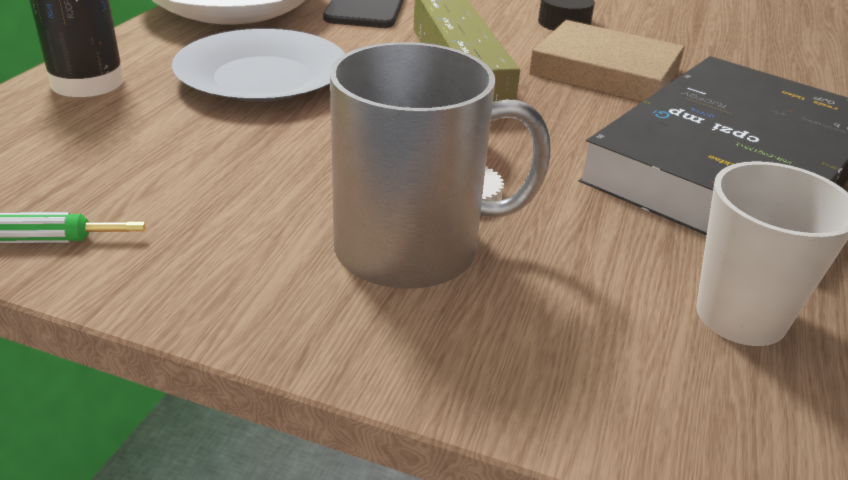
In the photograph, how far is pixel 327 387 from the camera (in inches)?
14.82

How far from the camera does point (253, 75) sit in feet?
2.131

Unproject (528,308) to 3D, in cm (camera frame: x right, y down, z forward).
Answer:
(5.7, 3.8, 43.1)

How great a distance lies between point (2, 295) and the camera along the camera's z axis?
0.418m

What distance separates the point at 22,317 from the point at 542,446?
0.909 feet

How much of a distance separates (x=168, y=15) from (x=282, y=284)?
1.438ft

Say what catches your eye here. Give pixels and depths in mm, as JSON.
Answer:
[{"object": "book", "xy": [714, 135], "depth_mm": 540}, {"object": "plate", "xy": [257, 64], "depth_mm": 668}]

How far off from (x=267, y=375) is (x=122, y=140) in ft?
0.867

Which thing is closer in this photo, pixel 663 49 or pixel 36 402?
pixel 663 49

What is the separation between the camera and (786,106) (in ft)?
1.917

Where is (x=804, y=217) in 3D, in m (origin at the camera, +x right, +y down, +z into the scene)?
(0.202, -0.012, 0.416)

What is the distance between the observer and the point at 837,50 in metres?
0.774

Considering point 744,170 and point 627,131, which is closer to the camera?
point 744,170

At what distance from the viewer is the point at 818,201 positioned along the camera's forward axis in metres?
0.408

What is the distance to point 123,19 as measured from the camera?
45.91 inches

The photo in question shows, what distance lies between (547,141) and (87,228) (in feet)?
0.881

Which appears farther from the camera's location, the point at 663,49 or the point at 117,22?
the point at 117,22

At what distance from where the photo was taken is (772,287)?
386 millimetres
